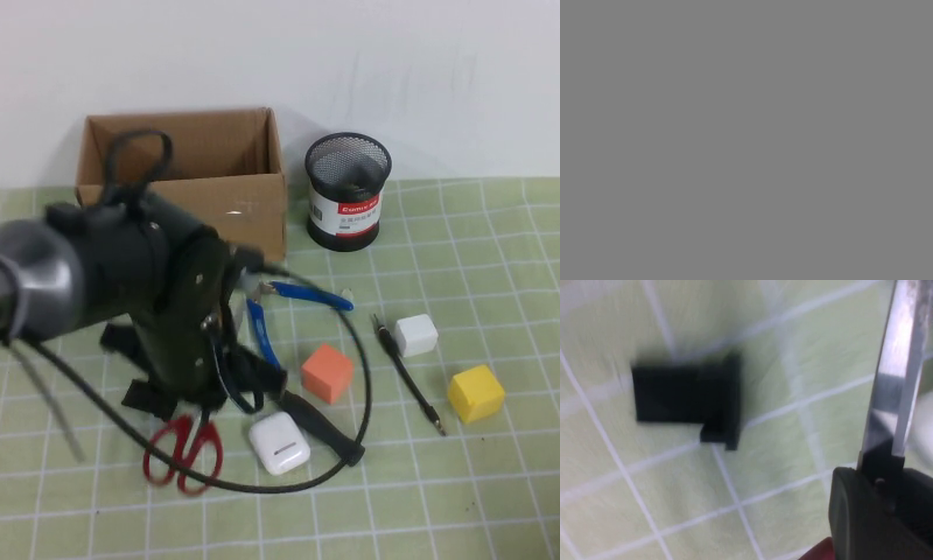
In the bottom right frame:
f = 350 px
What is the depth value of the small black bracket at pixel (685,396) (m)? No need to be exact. About 0.18m.
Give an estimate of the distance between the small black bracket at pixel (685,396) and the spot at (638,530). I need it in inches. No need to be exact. About 3in.
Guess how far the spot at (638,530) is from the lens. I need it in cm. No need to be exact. About 21cm.
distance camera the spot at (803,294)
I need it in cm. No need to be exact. About 17cm.
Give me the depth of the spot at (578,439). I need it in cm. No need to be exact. About 19cm.
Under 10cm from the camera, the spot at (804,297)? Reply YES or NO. NO.
